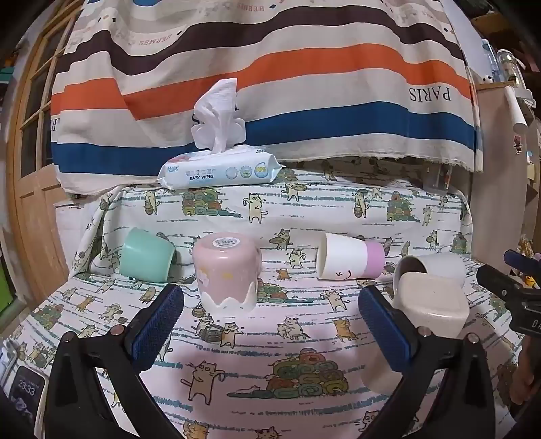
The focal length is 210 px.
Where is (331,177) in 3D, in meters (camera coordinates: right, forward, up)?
(0.143, 0.455, 0.110)

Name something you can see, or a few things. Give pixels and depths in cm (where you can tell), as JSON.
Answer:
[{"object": "phone", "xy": [25, 393]}, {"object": "wooden door", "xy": [30, 169]}, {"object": "beige squarish cup", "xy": [431, 304], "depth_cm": 10.7}, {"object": "white-and-lilac cup", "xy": [350, 261], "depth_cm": 30.7}, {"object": "mint cup", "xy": [145, 254], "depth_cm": 30.6}, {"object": "pink cup", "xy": [227, 273], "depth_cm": 23.3}]

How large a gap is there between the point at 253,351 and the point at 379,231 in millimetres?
336

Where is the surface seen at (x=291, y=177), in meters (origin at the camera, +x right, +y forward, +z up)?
(0.049, 0.448, 0.106)

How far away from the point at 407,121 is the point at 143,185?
0.568 m

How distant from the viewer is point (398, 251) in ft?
1.389

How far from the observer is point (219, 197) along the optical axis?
35.7 cm

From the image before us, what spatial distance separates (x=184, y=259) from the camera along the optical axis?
0.381 metres

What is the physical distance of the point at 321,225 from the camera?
0.370 m

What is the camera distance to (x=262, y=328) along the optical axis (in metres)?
0.233

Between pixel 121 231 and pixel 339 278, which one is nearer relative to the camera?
pixel 339 278

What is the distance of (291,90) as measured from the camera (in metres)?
0.354

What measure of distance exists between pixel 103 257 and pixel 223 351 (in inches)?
12.69

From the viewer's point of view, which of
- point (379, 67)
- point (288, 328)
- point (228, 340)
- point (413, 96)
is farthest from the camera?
point (413, 96)

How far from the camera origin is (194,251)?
0.793ft

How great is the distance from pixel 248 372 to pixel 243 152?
32.6 cm

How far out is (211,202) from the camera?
35.8cm
